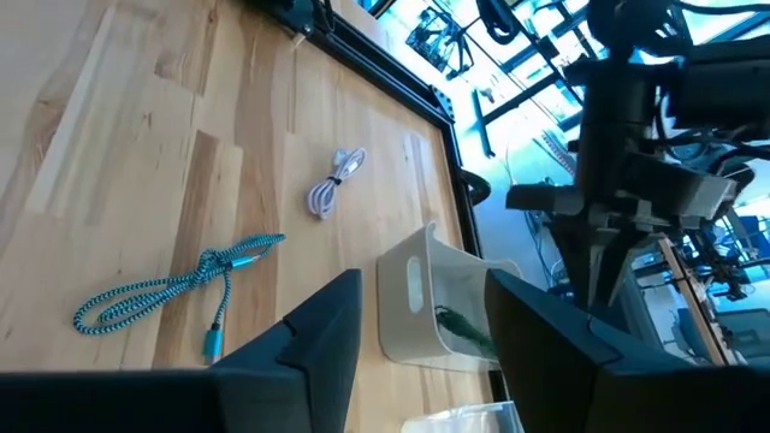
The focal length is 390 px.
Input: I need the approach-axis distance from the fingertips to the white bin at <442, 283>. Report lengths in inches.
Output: Estimated 13.9 inches.
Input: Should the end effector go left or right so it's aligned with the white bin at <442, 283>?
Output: Confirmed: right.
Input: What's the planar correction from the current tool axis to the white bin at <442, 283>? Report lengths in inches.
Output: The gripper should go 2.1 inches right and 8.1 inches down.
